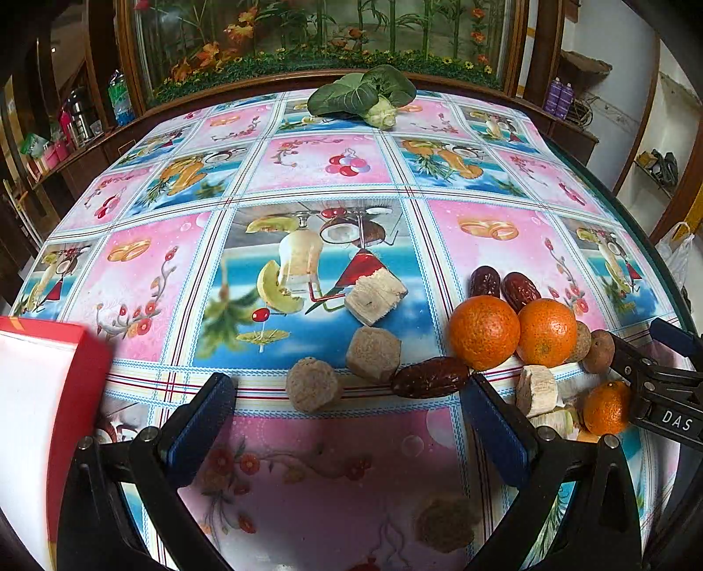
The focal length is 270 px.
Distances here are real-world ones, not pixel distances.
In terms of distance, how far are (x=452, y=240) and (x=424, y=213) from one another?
0.031m

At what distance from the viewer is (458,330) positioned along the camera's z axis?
3.94 inches

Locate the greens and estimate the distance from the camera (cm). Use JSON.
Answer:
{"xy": [365, 94], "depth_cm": 26.1}

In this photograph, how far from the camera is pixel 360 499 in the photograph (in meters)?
0.083

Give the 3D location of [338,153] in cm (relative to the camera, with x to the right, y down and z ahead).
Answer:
(-1.0, -14.2, 24.1)

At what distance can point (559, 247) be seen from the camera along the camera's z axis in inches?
6.71

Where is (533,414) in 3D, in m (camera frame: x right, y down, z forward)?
(0.076, 0.048, 0.085)

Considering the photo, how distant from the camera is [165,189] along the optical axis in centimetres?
21.8

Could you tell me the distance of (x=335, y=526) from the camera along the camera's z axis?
0.076 metres

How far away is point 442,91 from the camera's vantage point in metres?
0.860

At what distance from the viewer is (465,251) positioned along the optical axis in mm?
161

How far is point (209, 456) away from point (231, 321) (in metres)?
0.069

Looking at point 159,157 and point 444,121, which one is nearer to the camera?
point 159,157

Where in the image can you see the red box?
(74, 395)

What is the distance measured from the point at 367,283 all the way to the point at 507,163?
0.935ft

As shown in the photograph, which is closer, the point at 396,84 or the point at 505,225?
the point at 505,225

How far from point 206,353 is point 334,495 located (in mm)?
88

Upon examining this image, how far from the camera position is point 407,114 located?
0.331m

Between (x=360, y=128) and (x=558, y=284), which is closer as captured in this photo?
(x=558, y=284)
